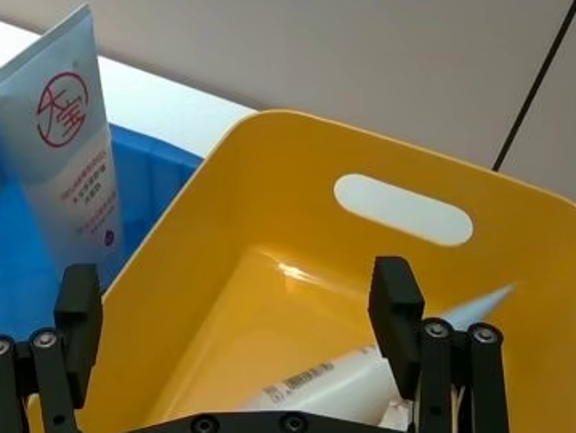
The distance between the camera and the surface at <506, 138> comes out to 42.4 cm.
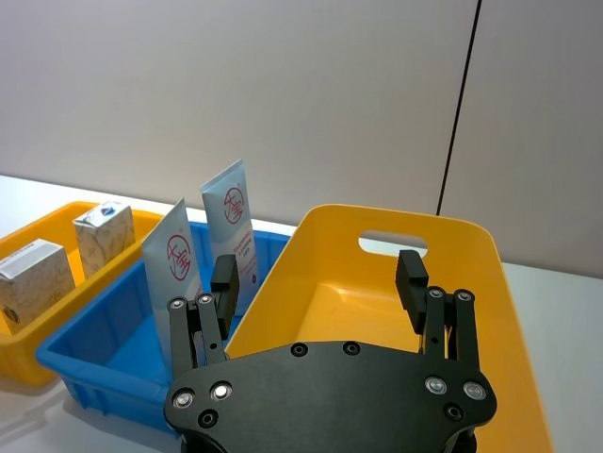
The distance between the camera and the surface at <317, 430> comes out to 9.8 cm.
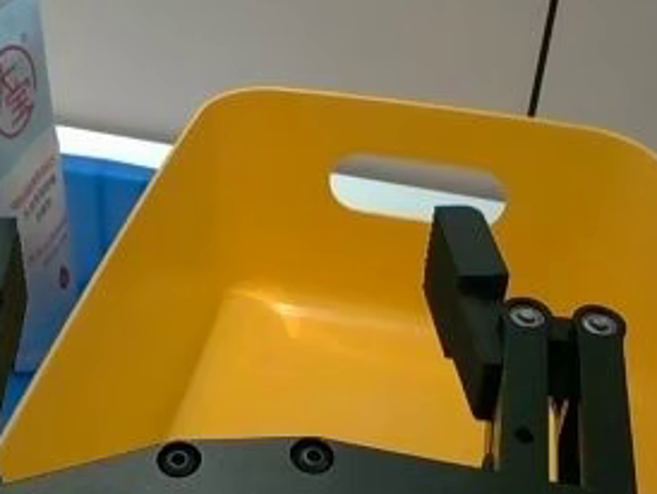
The distance between the camera and the surface at <514, 56> comes out to 49.7 cm.
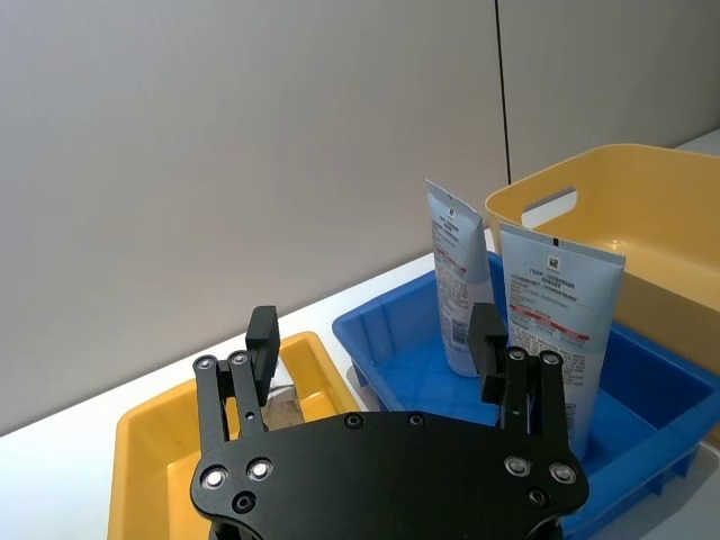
The distance between the camera and the surface at <73, 498> comes out to 38.8 cm.
